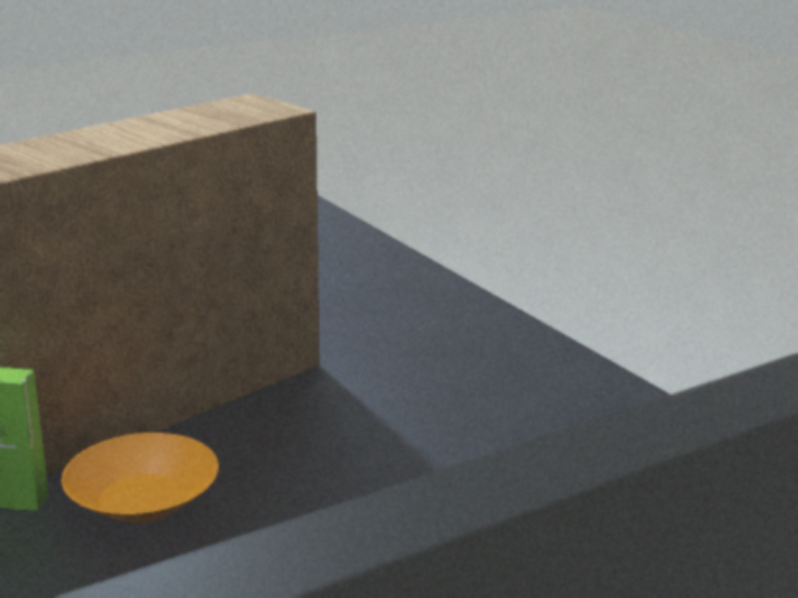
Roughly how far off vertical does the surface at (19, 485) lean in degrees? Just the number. 0
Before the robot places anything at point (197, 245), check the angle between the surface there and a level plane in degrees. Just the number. 90
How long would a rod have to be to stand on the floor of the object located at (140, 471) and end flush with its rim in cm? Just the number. 1.6
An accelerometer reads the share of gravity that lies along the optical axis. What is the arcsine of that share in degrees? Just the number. 23
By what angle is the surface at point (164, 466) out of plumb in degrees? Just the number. 51
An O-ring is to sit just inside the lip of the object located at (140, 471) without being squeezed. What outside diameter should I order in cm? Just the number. 8.1
